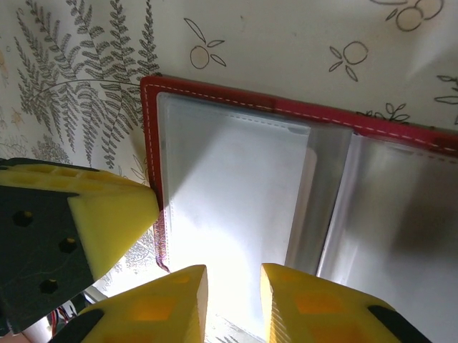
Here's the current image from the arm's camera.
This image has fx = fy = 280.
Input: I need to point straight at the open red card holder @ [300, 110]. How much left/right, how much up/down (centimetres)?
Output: right by 2.0 / up by 5.3
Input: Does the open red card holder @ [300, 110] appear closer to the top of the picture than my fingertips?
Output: yes
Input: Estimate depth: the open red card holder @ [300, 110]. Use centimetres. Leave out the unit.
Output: 8.3
